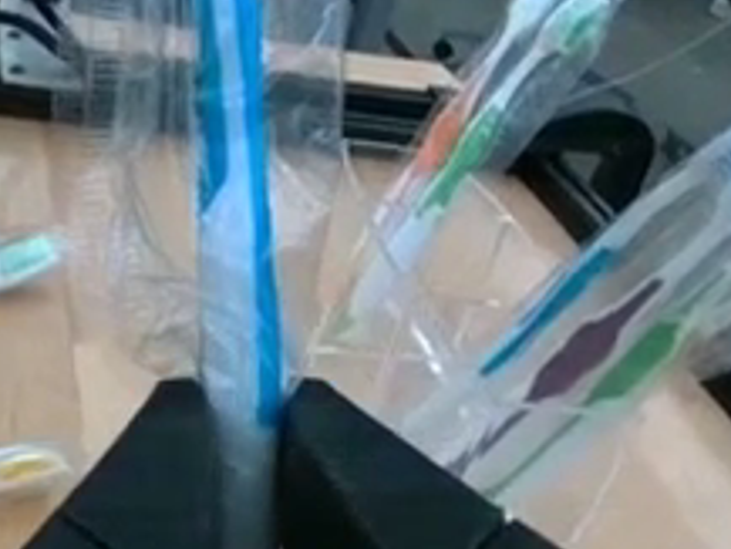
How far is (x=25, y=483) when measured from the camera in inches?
14.20

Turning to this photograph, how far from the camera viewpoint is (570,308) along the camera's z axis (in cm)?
35.7

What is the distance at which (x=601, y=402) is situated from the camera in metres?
0.356

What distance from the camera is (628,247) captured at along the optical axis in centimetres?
34.7

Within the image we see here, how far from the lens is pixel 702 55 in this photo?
3961 mm

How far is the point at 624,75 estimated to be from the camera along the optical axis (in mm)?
3656

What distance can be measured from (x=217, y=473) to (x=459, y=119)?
15.71 inches

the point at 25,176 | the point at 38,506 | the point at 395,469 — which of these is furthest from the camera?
the point at 25,176

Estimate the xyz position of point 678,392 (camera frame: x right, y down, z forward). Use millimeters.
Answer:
(140, 54, 546)

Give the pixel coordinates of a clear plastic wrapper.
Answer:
(217, 28)

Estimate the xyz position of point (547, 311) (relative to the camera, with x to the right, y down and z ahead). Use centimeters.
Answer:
(5.5, 1.1, 36.5)

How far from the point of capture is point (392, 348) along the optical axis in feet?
1.518

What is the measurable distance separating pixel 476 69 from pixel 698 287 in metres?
0.175

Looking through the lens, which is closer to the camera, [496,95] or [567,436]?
[567,436]

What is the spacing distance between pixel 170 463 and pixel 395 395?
0.355 meters

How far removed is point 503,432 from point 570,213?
32.5 cm

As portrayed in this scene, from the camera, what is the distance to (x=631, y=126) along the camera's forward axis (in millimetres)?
726

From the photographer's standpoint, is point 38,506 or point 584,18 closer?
point 38,506
